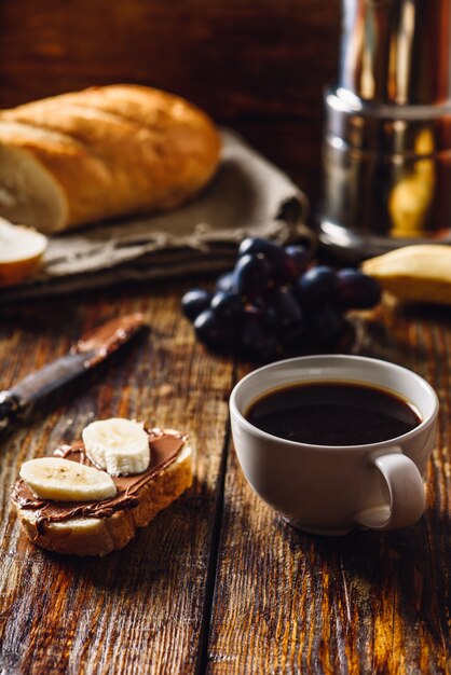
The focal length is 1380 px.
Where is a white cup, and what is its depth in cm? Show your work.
Location: (329, 467)
Opposite edges: (232, 422), (420, 476)
Size in the image = √((420 − 232)² + (476 − 422)²) = 196 px
True size ≈ 8.9 cm
Distance from the camera = focal length × true size ÷ size in the image = 1380 × 8.9 ÷ 196 = 62.7 cm
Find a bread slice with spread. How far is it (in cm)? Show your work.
Location: (98, 494)
Opposite edges: (23, 524), (189, 449)
Size in the image = √((189 − 23)² + (524 − 449)²) = 182 px
True size ≈ 8.8 cm
Distance from the camera = focal length × true size ÷ size in the image = 1380 × 8.8 ÷ 182 = 66.7 cm
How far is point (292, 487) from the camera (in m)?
0.63
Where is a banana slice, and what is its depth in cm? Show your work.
Location: (66, 480)
Opposite edges: (21, 471), (115, 490)
Size in the image = √((115 − 21)² + (490 − 471)²) = 96 px
True size ≈ 4.6 cm
Distance from the camera = focal length × true size ÷ size in the image = 1380 × 4.6 ÷ 96 = 66.1 cm
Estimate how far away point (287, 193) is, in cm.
104.8
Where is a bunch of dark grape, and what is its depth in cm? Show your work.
Location: (276, 302)
Opposite edges: (186, 315), (378, 289)
Size in the image = √((378 − 186)² + (315 − 289)²) = 194 px
True size ≈ 12.1 cm
Distance from the camera = focal length × true size ÷ size in the image = 1380 × 12.1 ÷ 194 = 86.1 cm
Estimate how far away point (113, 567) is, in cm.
64.7
